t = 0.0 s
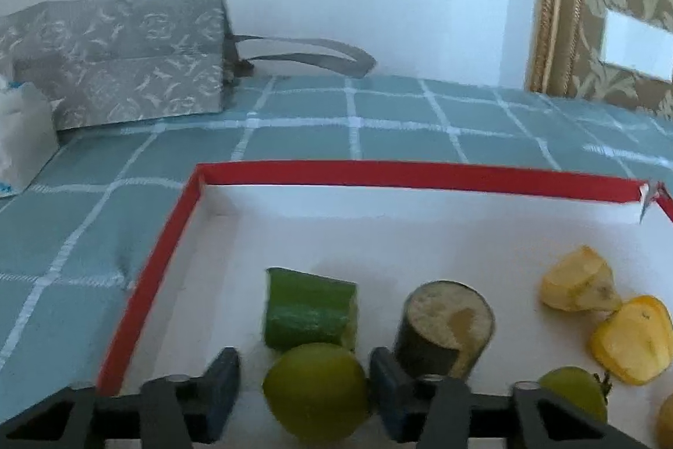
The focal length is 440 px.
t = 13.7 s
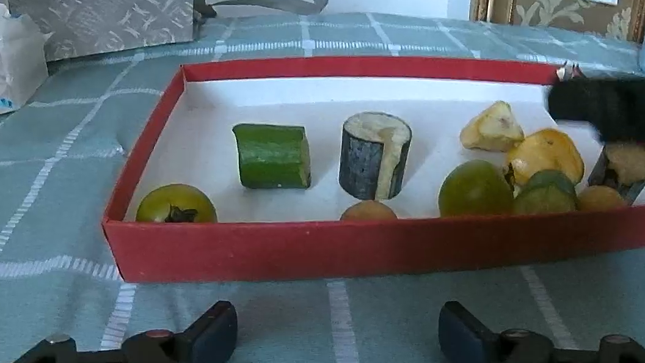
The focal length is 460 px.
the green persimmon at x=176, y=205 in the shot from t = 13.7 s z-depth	17.4 centimeters.
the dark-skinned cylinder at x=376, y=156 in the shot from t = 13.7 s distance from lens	22.0 centimeters.
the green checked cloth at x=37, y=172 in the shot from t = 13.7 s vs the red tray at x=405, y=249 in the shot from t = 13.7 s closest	The red tray.
